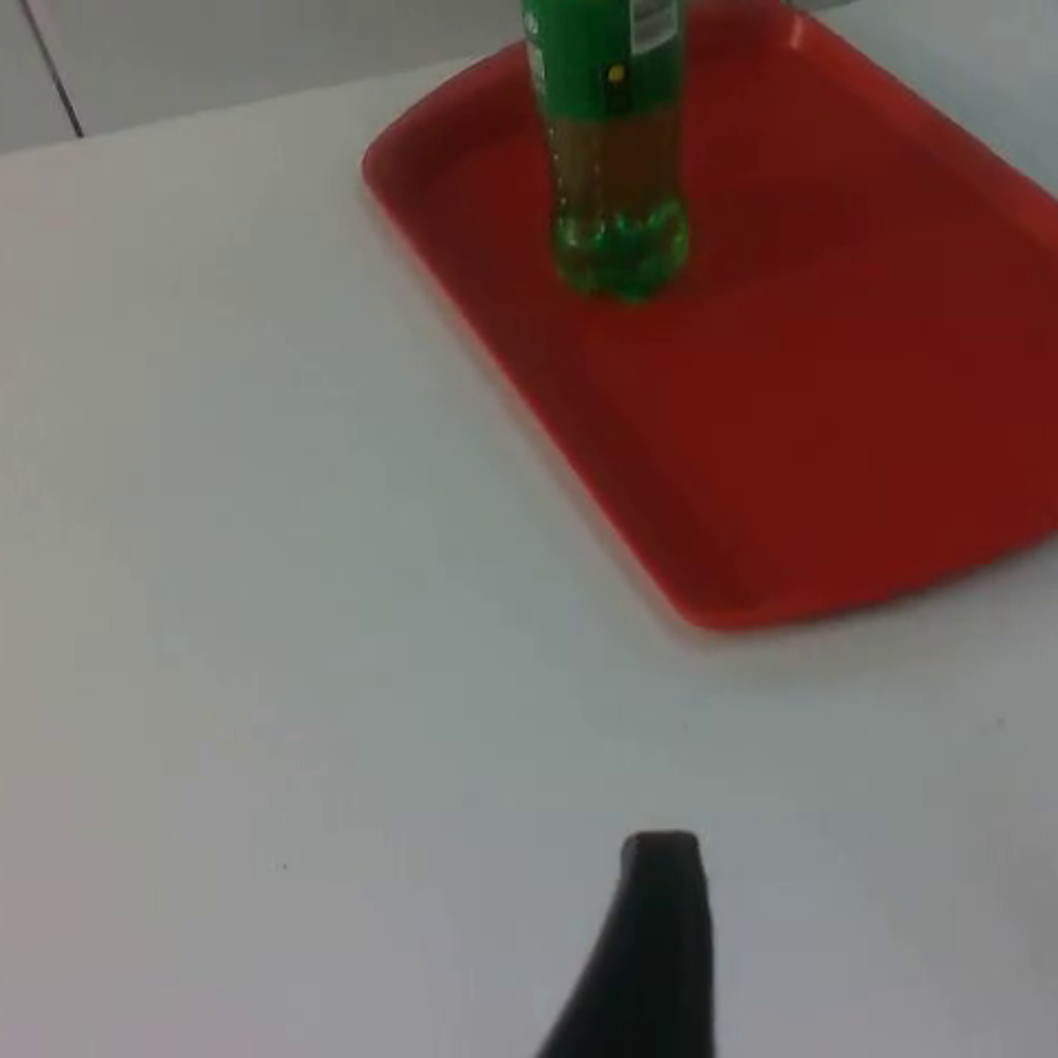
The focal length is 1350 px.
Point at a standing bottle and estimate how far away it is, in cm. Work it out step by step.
Pixel: (611, 155)
Opposite edges: (546, 151), (681, 149)
Size in the image = sqrt((681 - 546)^2 + (151 - 149)^2) = 135 px
Real size: about 5.4 cm
Distance from the camera = focal length * real size / size in the image = 1350 * 5.4 / 135 = 54.0 cm
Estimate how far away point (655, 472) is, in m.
0.527
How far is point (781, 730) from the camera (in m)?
0.454
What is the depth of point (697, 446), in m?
0.535
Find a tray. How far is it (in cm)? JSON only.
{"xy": [922, 444], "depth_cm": 52.8}
